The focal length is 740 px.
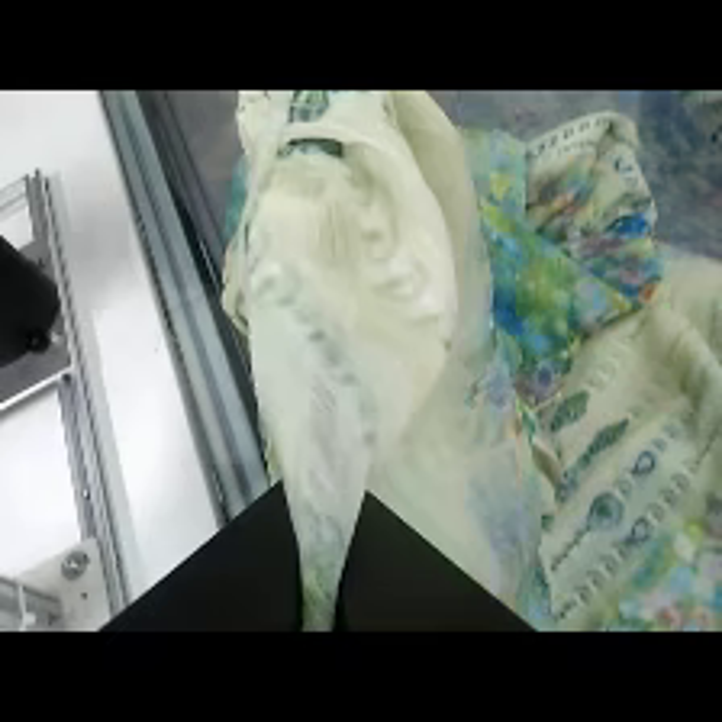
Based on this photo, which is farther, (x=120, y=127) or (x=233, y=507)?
(x=120, y=127)

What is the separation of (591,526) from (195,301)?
369 mm

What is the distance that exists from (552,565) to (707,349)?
159 millimetres

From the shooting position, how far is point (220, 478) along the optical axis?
0.54 meters

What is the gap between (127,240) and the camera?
2.366 ft

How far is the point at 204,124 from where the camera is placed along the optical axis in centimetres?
74.7

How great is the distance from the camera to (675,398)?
442 millimetres

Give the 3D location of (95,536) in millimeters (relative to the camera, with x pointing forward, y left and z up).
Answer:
(550, 162, -102)

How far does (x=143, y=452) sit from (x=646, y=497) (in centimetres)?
36.1

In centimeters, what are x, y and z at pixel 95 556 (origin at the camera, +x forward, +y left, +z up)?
(53.5, 15.8, -11.3)

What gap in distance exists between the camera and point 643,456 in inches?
17.12

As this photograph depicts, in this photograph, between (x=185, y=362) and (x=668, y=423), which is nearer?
(x=668, y=423)

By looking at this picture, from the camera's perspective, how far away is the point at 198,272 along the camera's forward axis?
64.5 centimetres

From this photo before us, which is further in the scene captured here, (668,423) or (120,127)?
(120,127)

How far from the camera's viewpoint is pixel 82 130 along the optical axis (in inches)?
33.41

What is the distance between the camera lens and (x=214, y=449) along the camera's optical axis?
0.56 metres

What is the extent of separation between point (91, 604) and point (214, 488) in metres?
0.12

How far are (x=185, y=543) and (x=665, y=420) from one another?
0.33 m

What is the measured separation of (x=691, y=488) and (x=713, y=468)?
0.02 metres

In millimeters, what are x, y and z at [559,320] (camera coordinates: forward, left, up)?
(485, -161, 52)

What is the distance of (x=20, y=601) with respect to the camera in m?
0.48
